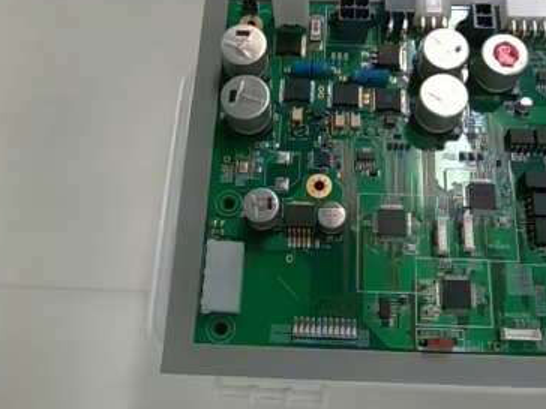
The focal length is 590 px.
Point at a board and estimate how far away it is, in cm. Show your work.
Position in the image: (462, 237)
Edges: (436, 351), (447, 11)
Span in the image = sqrt((447 - 436)^2 + (351 - 11)^2) = 340 px
Real span ≈ 13.0 cm
Depth = focal length * real span / span in the image = 590 * 13.0 / 340 = 22.6 cm
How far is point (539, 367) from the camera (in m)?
0.20
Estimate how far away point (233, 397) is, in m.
0.34
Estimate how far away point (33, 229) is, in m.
0.37
